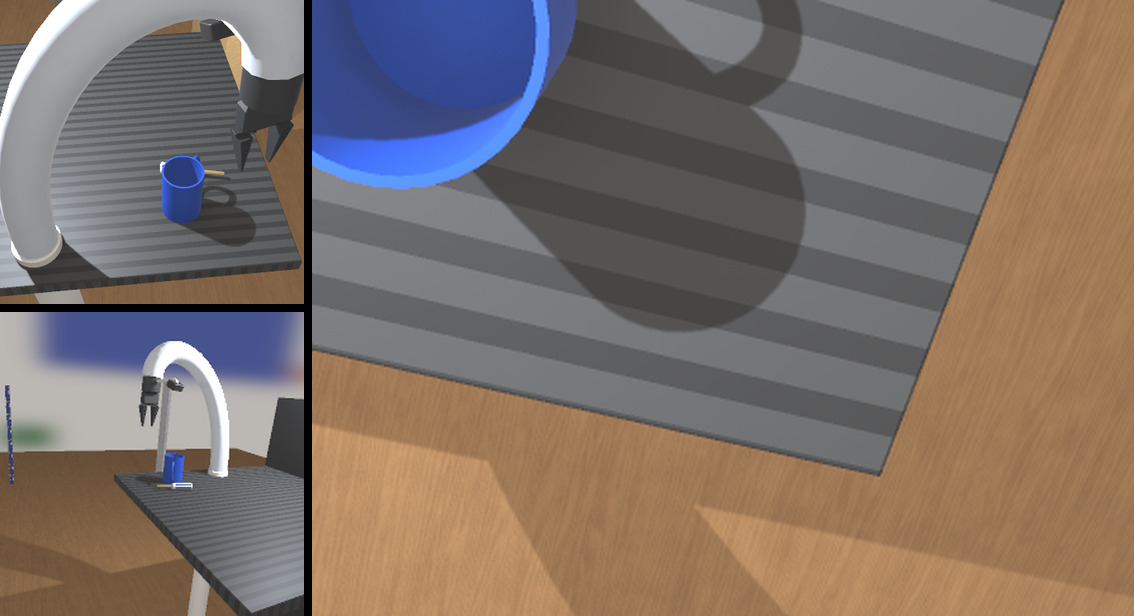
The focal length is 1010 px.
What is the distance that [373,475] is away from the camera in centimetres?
140.7

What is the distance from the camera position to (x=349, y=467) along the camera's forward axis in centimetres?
140.0

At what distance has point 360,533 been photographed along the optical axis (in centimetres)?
143.7

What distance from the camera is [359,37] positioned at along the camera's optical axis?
1.088 feet

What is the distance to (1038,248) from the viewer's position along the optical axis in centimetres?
136.9

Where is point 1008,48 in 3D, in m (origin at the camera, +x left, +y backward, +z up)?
(-0.099, -0.355, 0.090)

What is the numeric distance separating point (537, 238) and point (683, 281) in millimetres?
56

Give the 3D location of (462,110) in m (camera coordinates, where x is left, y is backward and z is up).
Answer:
(0.087, -0.340, 0.066)

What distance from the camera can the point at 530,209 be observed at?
0.361 metres

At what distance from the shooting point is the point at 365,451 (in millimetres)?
1394

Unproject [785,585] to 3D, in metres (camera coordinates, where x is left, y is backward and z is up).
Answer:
(-0.096, -1.523, -0.425)

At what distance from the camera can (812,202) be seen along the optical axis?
1.208 ft

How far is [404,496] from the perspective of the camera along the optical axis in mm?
1423
